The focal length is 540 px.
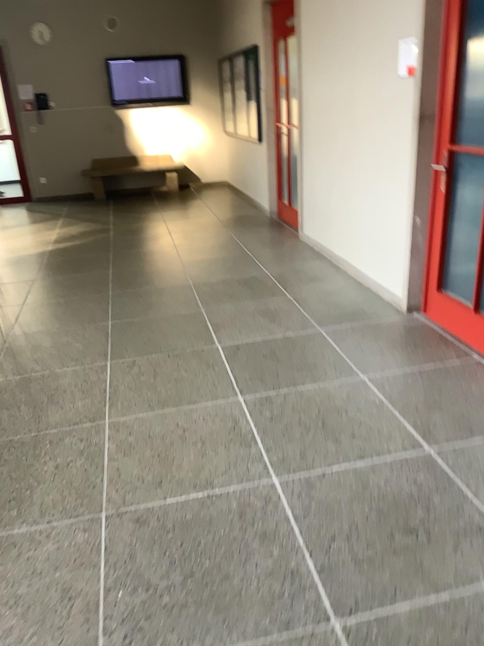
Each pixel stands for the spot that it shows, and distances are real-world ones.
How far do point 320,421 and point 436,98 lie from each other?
2033mm

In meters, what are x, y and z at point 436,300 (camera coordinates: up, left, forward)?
(0.13, -1.24, 3.45)

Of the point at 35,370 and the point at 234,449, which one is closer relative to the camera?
the point at 234,449

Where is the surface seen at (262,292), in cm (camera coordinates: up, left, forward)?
(23, -15, 432)

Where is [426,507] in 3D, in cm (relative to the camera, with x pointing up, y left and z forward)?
(-70, -69, 204)

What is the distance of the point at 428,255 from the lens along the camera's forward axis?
352cm

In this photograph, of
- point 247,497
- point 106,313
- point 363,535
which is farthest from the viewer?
point 106,313

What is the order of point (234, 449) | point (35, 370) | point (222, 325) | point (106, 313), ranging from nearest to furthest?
point (234, 449) < point (35, 370) < point (222, 325) < point (106, 313)

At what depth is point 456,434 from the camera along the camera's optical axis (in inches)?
96.3

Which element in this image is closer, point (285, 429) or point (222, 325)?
point (285, 429)

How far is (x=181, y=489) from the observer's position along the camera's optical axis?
7.25ft

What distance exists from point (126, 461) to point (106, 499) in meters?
0.24

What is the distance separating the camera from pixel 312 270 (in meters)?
4.81

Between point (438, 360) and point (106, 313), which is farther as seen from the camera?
point (106, 313)

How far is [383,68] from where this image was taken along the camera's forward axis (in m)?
3.61

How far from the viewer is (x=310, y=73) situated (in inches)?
196

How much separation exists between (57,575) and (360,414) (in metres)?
1.51

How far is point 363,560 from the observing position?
5.98 feet

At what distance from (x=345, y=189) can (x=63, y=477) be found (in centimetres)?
327

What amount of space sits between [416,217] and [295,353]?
45.6 inches

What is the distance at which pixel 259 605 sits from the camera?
1684 mm

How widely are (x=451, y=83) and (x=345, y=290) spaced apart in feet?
5.40

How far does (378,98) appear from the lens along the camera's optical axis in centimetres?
373
